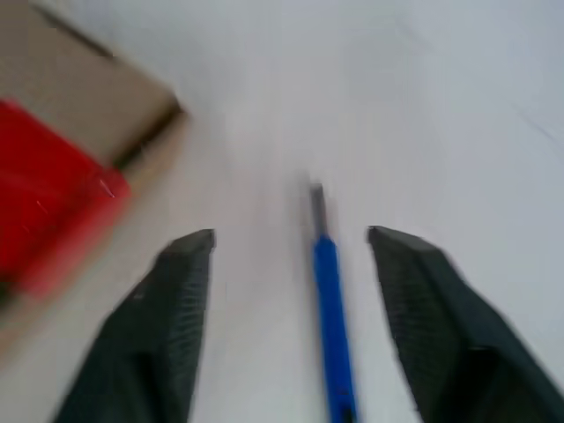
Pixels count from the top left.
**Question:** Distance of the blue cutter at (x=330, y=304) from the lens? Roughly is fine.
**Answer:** 6 inches

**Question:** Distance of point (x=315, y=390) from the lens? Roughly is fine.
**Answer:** 6 inches

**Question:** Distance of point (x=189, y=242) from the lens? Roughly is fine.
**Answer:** 3 inches

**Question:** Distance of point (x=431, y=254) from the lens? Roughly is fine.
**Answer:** 3 inches

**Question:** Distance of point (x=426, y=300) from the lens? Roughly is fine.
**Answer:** 3 inches

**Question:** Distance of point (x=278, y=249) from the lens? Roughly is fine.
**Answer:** 7 inches

